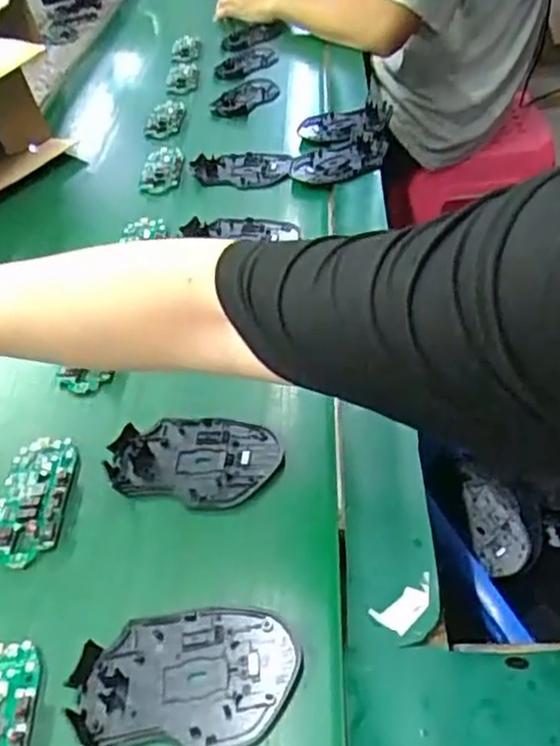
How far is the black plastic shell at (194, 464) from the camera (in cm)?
47.4
